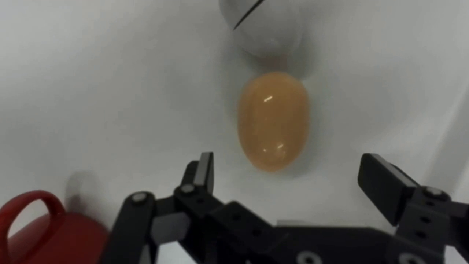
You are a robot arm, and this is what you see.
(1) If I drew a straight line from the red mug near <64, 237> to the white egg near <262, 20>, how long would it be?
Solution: 19.1 centimeters
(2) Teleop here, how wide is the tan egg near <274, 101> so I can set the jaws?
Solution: 4.4 centimeters
